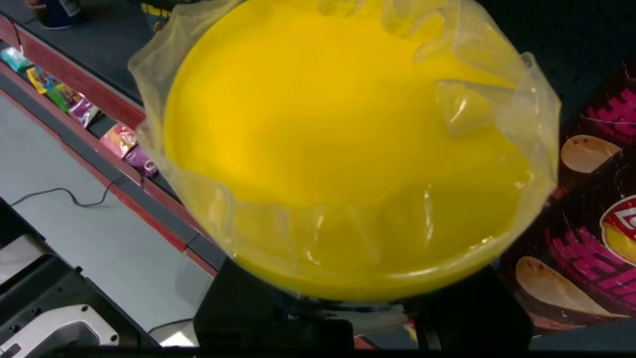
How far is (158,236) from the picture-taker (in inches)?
51.13

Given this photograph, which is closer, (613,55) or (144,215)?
(613,55)

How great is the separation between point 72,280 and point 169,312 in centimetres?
82.0

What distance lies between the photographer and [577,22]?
327 mm

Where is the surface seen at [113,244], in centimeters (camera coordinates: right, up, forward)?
(-79.8, -25.5, 129.8)

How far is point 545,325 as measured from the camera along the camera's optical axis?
0.679ft

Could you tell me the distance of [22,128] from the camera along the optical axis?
5.199 ft

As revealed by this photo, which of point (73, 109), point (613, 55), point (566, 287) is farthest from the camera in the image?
point (73, 109)

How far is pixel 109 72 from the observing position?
44.4 cm

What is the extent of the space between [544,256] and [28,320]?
55.8cm

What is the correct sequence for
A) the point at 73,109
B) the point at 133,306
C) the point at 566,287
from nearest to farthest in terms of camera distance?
the point at 566,287, the point at 73,109, the point at 133,306

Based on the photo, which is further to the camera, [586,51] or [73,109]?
[73,109]

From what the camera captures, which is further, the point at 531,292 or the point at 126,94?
the point at 126,94

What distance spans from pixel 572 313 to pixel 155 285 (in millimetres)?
1313

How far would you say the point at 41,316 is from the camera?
40.7 centimetres

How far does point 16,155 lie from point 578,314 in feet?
6.68

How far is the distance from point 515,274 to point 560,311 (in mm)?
30

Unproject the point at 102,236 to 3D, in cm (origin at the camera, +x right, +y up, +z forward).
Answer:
(-85.3, -22.7, 131.6)

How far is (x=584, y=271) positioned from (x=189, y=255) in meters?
1.21

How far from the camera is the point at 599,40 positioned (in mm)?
327

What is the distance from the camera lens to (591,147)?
9.50 inches

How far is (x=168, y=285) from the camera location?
121.4 centimetres

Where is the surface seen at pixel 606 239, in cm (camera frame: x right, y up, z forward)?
(12.6, -2.5, 14.0)
